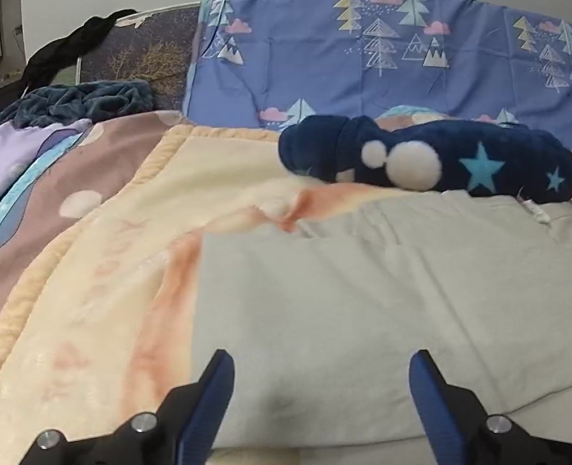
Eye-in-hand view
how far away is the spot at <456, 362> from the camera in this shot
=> Approximately 17.3 centimeters
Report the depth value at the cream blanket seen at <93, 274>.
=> Approximately 28.1 centimeters
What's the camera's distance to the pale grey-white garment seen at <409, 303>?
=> Approximately 21.5 centimeters
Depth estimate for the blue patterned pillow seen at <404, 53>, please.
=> Approximately 87.1 centimeters
